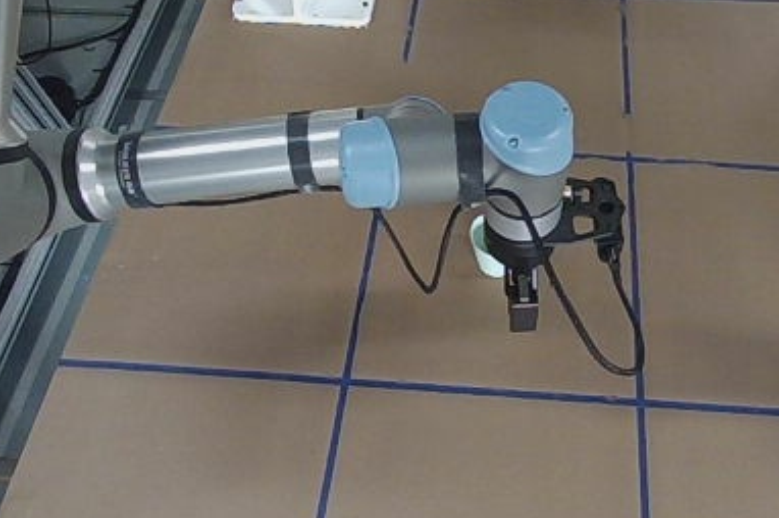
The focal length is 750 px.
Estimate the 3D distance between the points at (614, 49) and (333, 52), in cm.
51.5
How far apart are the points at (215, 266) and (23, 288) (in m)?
1.10
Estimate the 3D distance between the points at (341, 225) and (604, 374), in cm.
45.2
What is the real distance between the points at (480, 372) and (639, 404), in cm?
21.7
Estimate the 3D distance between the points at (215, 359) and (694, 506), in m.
0.66
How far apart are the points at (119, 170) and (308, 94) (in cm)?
61.2
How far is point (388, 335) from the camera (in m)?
1.06
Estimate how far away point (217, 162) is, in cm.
72.3
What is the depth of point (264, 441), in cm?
97.8
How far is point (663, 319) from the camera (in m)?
1.08
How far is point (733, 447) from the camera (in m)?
0.97
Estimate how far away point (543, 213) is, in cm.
67.3
